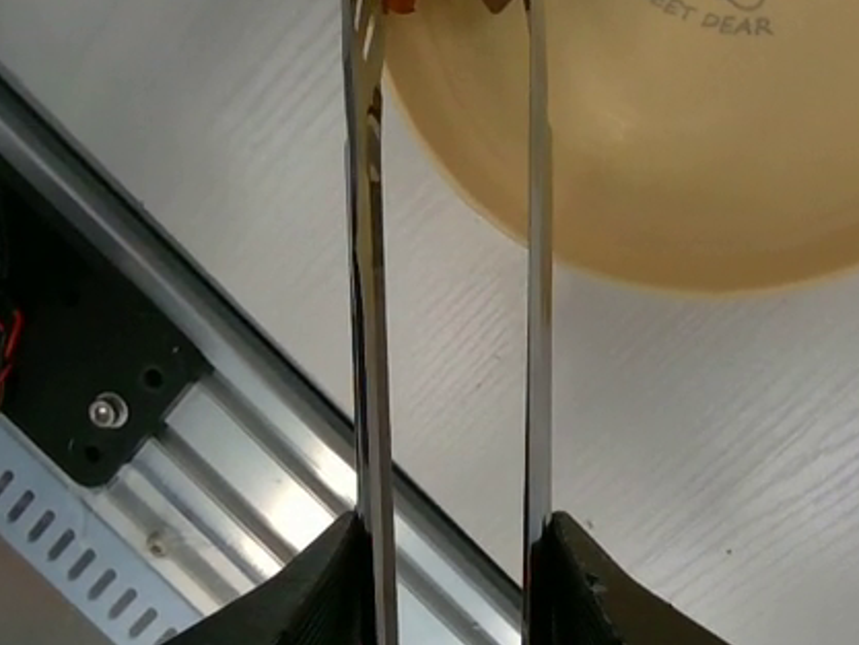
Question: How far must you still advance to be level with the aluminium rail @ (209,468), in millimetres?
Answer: It's 91 millimetres.

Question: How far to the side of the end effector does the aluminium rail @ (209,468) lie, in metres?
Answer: Best guess: 0.091 metres left.

